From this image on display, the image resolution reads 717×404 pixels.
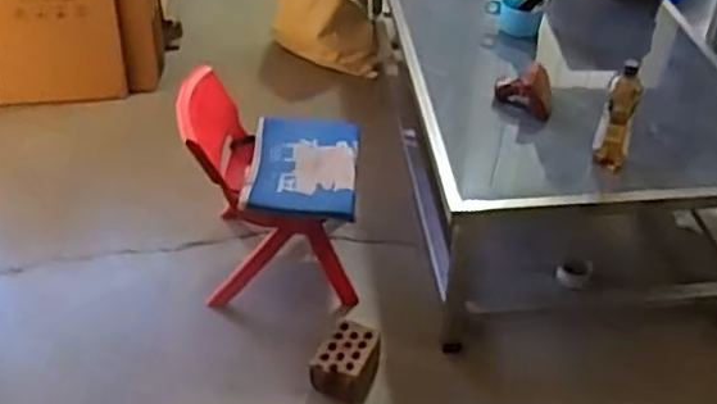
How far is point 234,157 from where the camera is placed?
1.907 meters

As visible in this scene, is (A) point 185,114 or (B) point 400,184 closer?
(A) point 185,114

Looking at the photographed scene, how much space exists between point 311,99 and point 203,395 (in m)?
1.071

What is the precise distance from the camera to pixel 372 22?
275.7cm

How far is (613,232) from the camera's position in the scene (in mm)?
2006

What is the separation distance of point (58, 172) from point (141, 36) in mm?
683

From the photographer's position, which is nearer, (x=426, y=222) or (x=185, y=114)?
(x=185, y=114)

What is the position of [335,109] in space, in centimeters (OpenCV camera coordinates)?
(-7.3, -29.5, 252.7)

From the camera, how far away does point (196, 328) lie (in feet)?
6.572

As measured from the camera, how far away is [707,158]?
1710mm

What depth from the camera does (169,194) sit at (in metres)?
2.165

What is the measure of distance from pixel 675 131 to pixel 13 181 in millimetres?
1672

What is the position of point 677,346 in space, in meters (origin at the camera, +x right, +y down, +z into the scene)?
(0.747, 0.339, 1.823)

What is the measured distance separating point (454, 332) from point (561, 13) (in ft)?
3.567

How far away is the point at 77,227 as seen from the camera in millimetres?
2140

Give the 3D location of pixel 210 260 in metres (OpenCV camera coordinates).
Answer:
(-0.388, 0.155, 2.096)

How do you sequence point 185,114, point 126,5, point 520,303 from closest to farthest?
point 185,114 < point 520,303 < point 126,5

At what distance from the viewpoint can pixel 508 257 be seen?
6.646ft

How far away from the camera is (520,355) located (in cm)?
194.0

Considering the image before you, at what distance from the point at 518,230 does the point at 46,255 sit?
1.255 m

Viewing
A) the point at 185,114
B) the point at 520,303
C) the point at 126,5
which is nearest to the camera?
the point at 185,114

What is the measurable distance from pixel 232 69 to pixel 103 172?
692mm

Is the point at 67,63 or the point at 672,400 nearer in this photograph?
the point at 672,400
